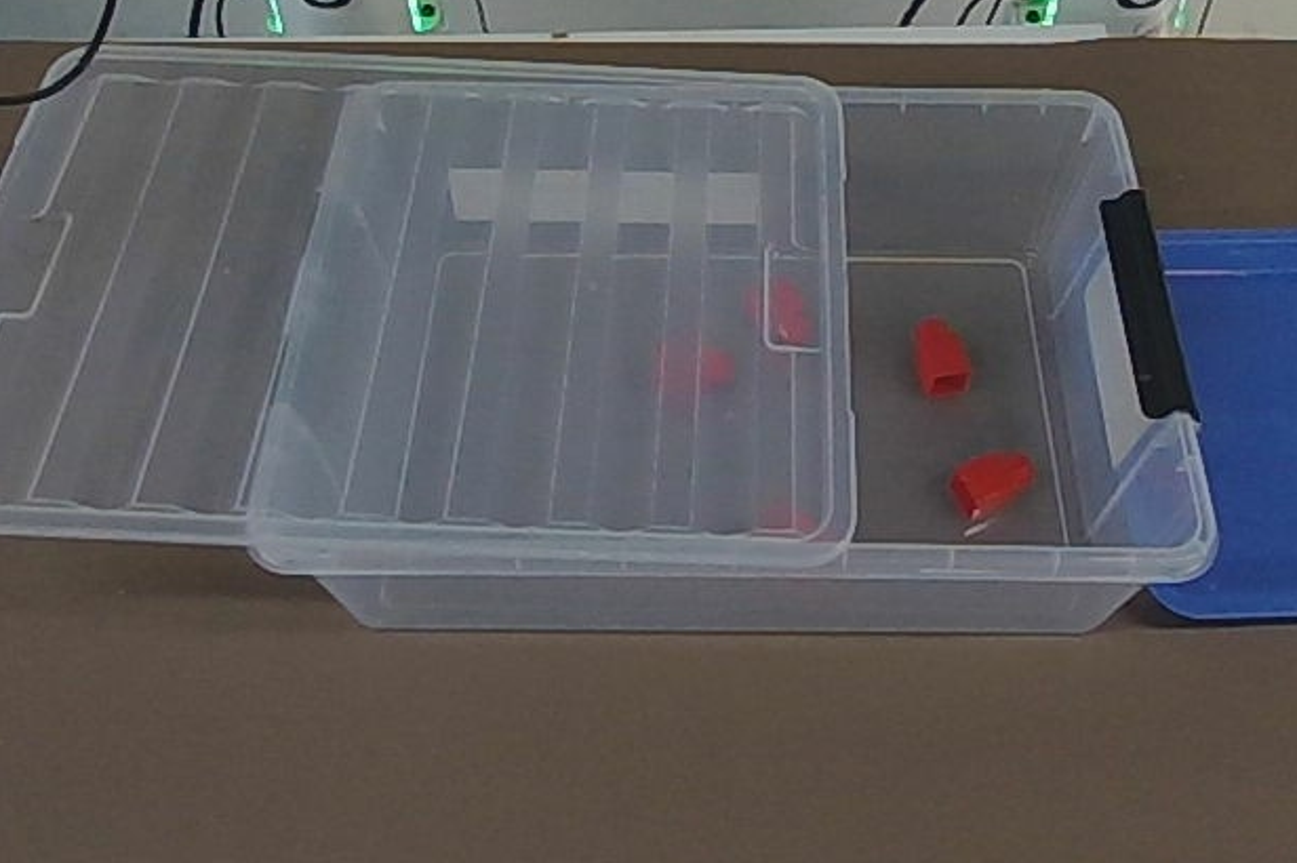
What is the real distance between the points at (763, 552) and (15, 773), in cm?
52.0
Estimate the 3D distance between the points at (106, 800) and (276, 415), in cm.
28.2
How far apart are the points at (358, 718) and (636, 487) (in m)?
0.272
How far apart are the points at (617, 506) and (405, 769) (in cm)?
24.8
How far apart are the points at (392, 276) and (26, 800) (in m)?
0.409
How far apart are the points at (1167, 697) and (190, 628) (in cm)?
67.7
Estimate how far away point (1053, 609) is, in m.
0.921
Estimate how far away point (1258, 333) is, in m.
1.053
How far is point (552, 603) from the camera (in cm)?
91.5
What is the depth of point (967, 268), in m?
1.097
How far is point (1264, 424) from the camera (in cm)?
100.4
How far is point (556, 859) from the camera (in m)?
0.817
